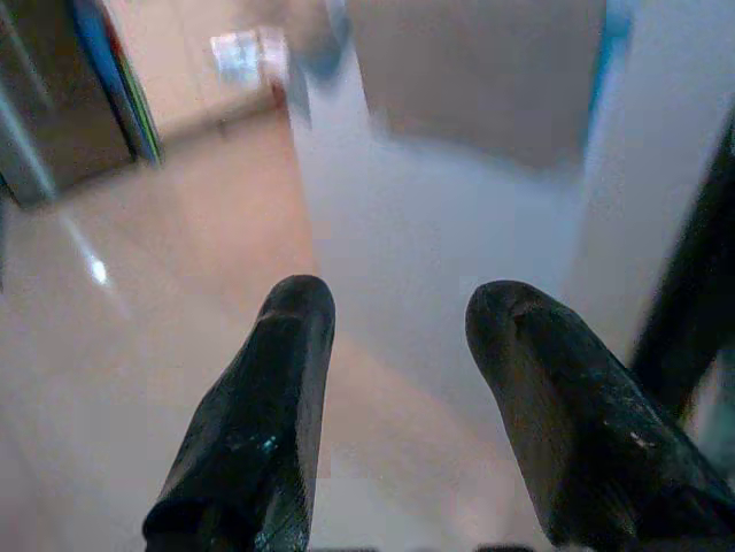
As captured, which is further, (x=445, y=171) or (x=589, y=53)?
(x=445, y=171)

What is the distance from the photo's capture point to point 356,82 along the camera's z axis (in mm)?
660

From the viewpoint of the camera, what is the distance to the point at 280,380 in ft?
0.213

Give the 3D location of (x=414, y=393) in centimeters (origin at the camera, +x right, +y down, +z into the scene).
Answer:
(10.0, 25.5, 94.3)

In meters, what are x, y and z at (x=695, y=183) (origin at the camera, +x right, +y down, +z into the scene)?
(0.296, -0.076, 0.413)

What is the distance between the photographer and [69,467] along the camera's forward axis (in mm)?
893

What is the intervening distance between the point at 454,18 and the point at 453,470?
718 mm

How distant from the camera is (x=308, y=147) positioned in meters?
0.820

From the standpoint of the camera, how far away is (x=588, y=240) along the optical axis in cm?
51.4

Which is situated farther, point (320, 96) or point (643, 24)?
point (320, 96)

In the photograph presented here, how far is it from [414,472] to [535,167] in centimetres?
58.5

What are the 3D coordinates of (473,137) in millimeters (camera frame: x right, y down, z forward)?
(131, -157, 557)

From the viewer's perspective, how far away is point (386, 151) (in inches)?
26.87

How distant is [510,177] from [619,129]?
0.136m

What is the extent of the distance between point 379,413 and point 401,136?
54.3cm

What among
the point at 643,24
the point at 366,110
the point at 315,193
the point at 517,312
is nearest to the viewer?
the point at 517,312

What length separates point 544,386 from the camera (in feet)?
0.228

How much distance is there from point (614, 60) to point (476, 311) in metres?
0.415

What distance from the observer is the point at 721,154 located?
390 millimetres

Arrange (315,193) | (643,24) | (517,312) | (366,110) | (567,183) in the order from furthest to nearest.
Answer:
(315,193), (366,110), (567,183), (643,24), (517,312)

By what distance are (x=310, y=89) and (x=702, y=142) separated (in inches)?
21.22

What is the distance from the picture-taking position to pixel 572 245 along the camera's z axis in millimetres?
534

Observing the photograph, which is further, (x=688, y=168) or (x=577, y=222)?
(x=577, y=222)
